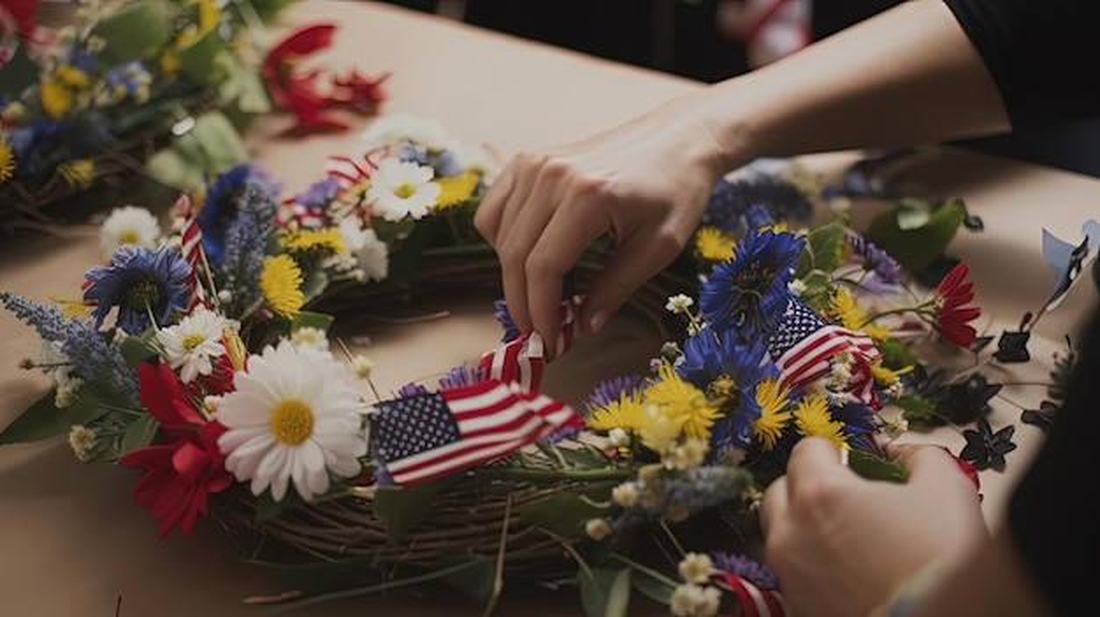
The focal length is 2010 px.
For a 100 millimetres opening, is the white daisy at (292,422) narrow enough?
Options: No | Yes
Answer:
Yes
I'd like to know the width of the blue cornflower at (728,382).
Options: 75 millimetres | 112 millimetres | 167 millimetres | 50 millimetres
Answer:
50 millimetres
How long is the small american flag at (461,428) from one end to the other?
Options: 81 millimetres | 39 millimetres
Answer:
81 millimetres
